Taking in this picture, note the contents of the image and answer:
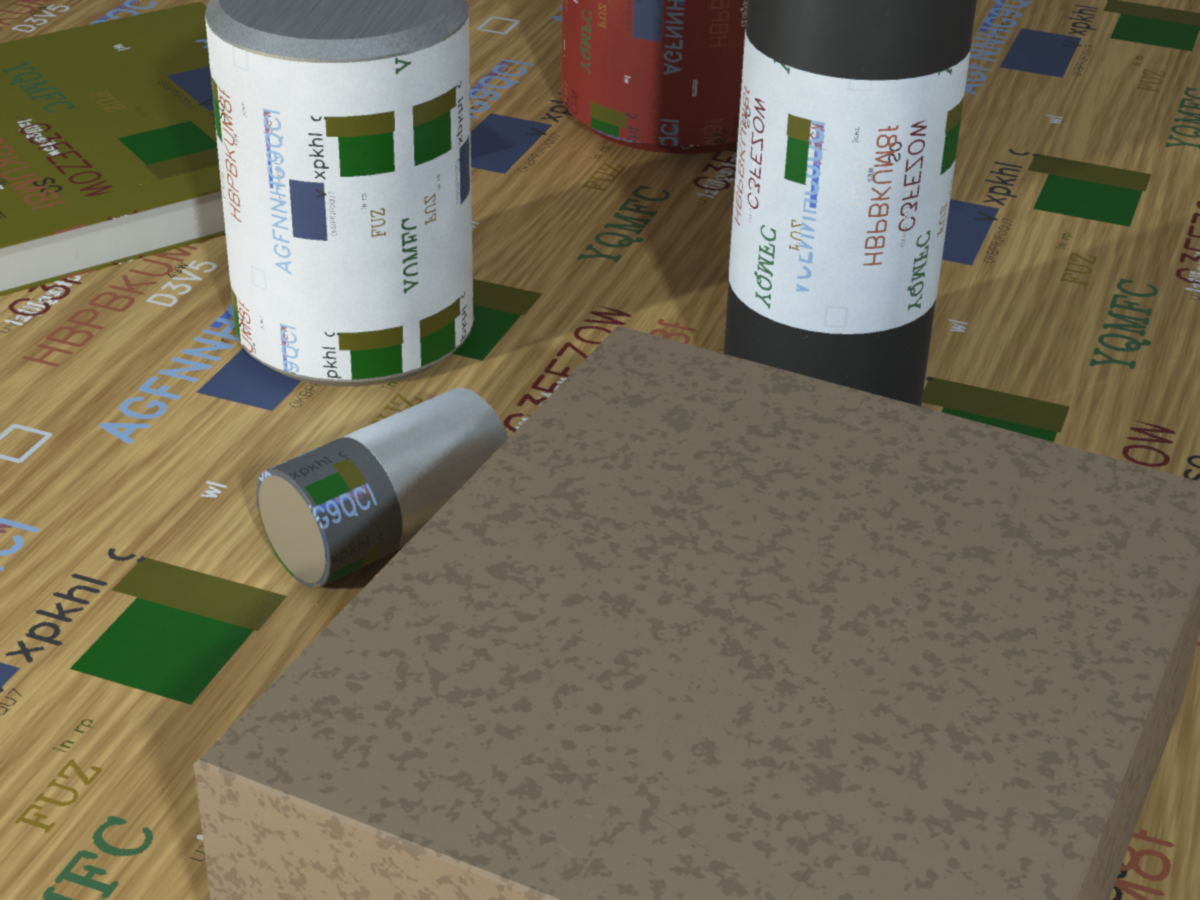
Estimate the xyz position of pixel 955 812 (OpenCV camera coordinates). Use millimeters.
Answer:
(64, 66, 355)

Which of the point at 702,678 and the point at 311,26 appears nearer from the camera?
the point at 702,678

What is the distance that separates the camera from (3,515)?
1.742 feet

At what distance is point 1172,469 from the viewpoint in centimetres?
56.2

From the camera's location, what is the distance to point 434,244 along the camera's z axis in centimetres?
57.1

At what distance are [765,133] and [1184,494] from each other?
0.500ft

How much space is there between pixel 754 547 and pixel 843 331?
0.452ft

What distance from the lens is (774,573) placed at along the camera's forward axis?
1.354 ft

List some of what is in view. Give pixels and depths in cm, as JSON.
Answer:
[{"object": "battery", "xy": [374, 485], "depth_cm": 49.8}]

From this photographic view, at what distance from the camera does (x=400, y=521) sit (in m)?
0.503

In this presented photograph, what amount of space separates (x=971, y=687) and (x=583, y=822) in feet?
0.278

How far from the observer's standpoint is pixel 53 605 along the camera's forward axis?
0.500 metres

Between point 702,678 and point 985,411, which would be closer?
point 702,678

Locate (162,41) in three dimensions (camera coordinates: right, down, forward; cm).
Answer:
(-16.9, -15.8, 75.8)

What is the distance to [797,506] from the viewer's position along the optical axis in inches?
17.04

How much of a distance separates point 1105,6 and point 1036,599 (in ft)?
1.711

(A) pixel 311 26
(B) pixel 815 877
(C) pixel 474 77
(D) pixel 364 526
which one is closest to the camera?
(B) pixel 815 877

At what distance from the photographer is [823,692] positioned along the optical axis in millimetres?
382
